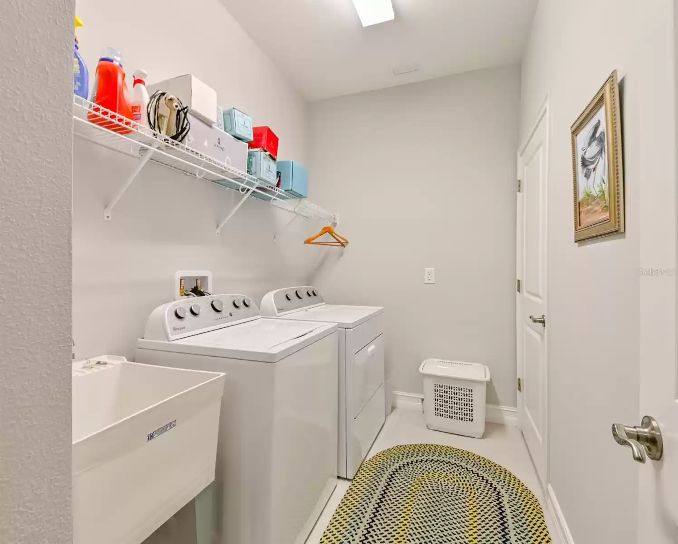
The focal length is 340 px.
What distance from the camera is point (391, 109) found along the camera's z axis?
2.78 metres

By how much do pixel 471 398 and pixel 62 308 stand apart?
7.76 feet

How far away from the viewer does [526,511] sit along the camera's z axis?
1.59 m

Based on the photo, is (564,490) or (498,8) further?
(498,8)

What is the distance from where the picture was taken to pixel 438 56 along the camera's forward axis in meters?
2.39

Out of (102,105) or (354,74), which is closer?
(102,105)

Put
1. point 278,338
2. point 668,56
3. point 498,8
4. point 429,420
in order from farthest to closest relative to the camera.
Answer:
point 429,420 → point 498,8 → point 278,338 → point 668,56

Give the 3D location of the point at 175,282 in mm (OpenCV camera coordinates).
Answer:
(-770, 48, 1616)

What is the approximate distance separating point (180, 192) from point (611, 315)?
5.79 feet

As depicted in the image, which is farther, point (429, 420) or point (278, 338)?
point (429, 420)

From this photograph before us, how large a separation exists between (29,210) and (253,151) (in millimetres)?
1518

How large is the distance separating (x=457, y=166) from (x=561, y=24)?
3.82 ft

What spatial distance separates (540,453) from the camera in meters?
1.82

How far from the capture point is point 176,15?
63.7 inches

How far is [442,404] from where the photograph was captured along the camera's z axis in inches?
93.1

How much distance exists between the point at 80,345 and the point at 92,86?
0.89 m

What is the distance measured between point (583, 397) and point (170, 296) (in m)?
1.72

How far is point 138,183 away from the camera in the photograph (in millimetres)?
1439

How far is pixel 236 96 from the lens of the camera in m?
2.05

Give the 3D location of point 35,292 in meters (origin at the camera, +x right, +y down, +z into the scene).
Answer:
(-0.33, 0.02, 0.37)

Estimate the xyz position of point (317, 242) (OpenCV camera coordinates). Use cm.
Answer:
(-17, -23, 275)

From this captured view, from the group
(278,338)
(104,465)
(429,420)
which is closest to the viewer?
(104,465)

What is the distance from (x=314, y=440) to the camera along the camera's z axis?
145 cm
